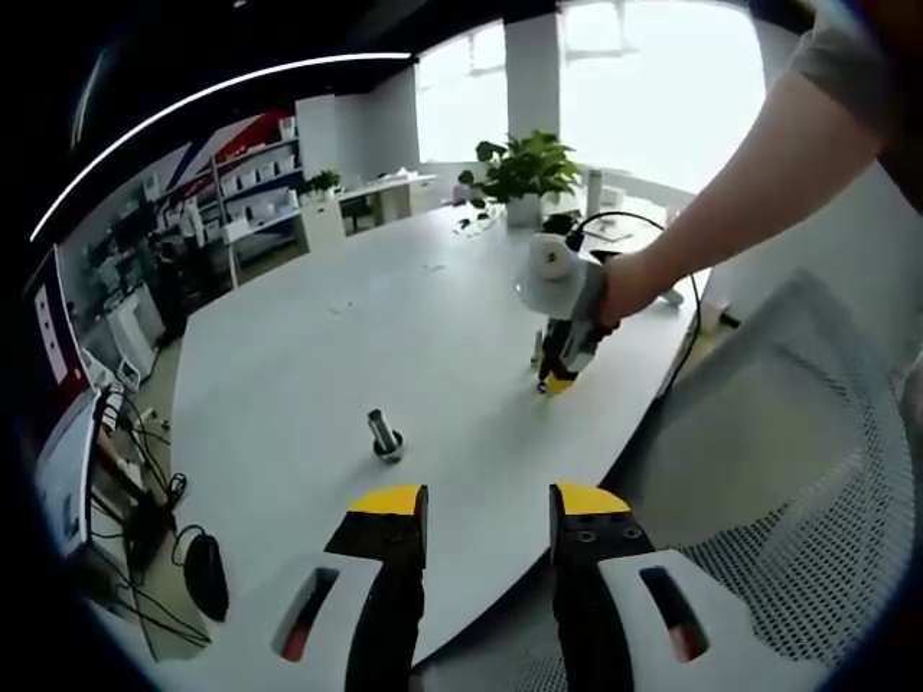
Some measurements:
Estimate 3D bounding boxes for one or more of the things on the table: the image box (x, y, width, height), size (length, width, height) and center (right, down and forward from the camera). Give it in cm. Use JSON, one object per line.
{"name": "metal bolt", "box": [368, 409, 36, 52], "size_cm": [3.2, 2.1, 6.7], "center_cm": [-8.3, 10.2, 31.3]}

